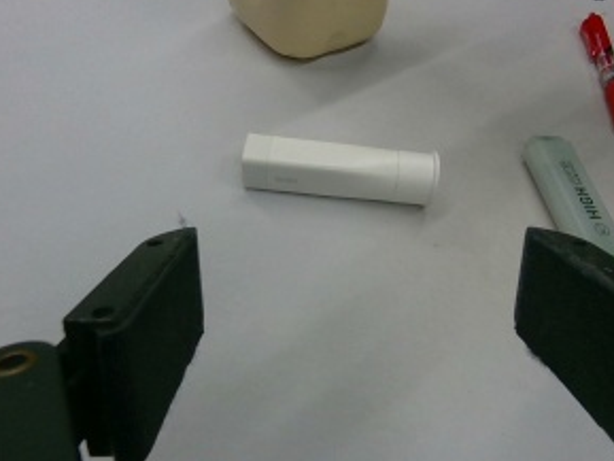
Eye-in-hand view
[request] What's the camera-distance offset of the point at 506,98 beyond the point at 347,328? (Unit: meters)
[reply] 0.10
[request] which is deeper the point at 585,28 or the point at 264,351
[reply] point at 585,28
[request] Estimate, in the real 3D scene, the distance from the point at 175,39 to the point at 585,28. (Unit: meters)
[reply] 0.29
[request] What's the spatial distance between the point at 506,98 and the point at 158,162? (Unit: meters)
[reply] 0.21
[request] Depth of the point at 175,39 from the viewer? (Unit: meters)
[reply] 0.29
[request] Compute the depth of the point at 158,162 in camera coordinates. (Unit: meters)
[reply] 0.23
